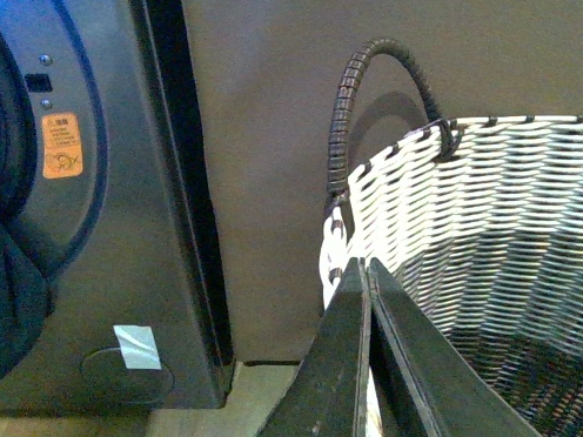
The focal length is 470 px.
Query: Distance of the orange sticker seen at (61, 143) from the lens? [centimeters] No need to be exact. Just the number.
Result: 41
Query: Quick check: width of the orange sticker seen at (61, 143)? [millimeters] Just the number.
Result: 36
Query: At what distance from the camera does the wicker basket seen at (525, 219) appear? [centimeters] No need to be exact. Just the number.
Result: 45
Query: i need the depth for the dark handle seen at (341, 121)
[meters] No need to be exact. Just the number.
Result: 0.28
